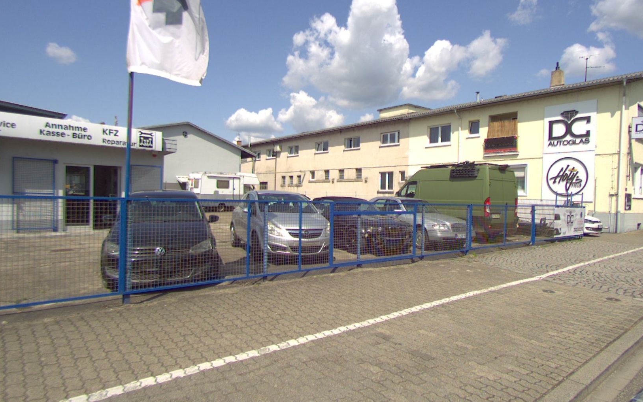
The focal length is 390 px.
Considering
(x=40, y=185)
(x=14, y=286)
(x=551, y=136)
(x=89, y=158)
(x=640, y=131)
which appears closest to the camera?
(x=14, y=286)

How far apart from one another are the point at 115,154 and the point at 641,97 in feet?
79.4

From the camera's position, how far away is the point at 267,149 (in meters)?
44.6

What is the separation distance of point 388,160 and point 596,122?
13.9 m

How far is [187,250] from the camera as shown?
5828 millimetres

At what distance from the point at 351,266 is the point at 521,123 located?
19297 mm

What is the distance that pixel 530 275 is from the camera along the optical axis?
7571mm

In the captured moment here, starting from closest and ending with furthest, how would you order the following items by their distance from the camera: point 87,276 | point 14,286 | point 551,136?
1. point 14,286
2. point 87,276
3. point 551,136

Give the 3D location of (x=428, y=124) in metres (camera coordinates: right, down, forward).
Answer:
(7.59, -5.18, 27.63)

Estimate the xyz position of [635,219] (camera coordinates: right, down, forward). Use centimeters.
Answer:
(1572, 89, 1933)

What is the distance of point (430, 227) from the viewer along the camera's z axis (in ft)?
35.1

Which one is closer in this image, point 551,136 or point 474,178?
point 474,178

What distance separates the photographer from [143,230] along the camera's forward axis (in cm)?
491

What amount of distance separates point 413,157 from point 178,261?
24.9 m

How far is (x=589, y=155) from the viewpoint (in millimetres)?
19862

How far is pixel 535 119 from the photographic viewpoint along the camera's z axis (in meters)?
21.9

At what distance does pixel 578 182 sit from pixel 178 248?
69.6ft

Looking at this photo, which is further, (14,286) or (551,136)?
(551,136)

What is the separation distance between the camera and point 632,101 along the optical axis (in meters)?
18.6

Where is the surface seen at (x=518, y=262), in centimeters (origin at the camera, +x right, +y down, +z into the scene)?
(453, 136, 893)

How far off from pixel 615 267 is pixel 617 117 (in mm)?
14114

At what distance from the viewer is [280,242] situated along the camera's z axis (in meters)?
7.56

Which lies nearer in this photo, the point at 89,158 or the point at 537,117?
the point at 89,158
